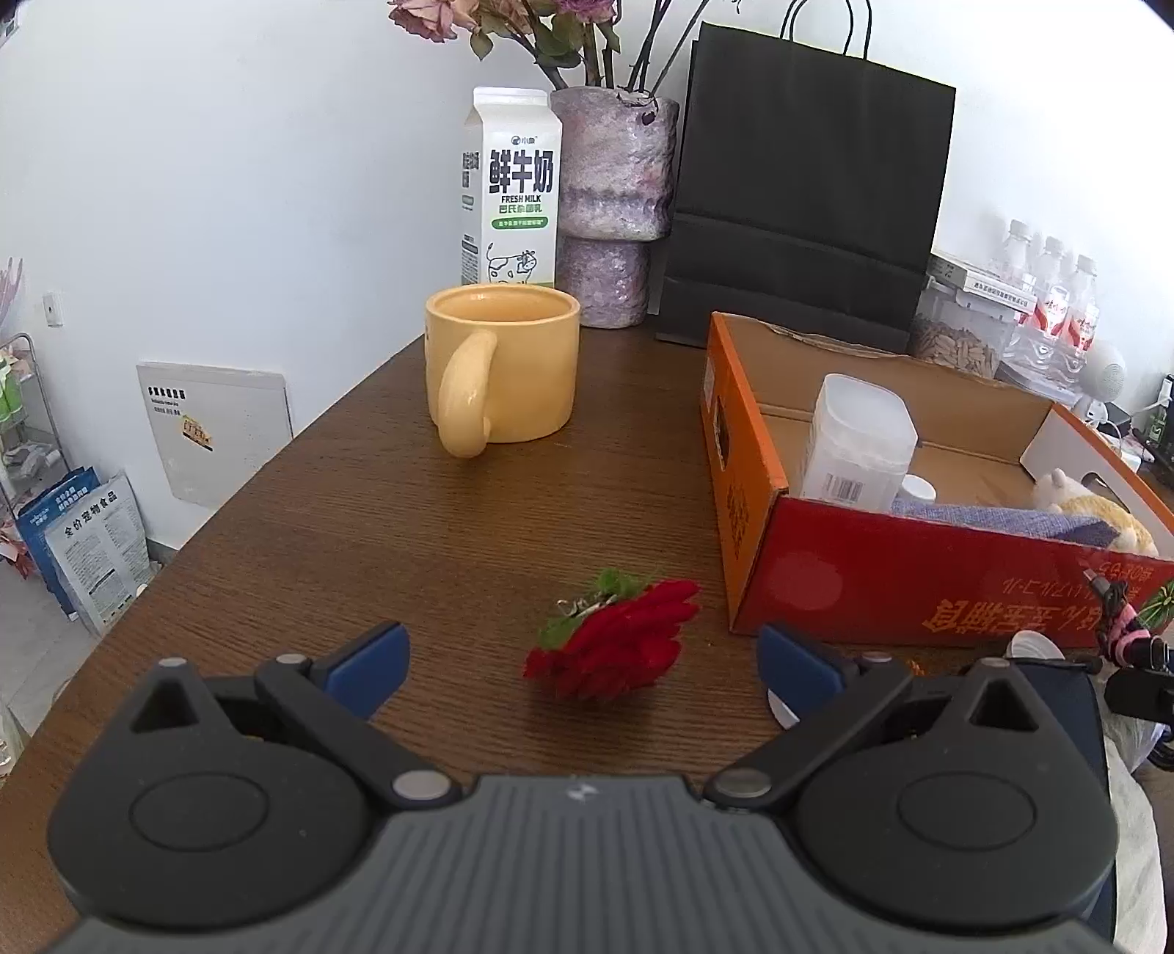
Question: If a robot cleared objects in order of distance from the camera, nearest first, would the yellow mug be cleared before the red flower at (625,643)?
Answer: no

Question: If the camera's view of one object were obstructed by the other after lining them up, which would be getting obstructed, the yellow mug or the red flower at (625,643)?
Answer: the yellow mug

Question: Pulling the cardboard box at (841,574) toward the side edge of the photo it's farthest from: left or right?
Answer: left

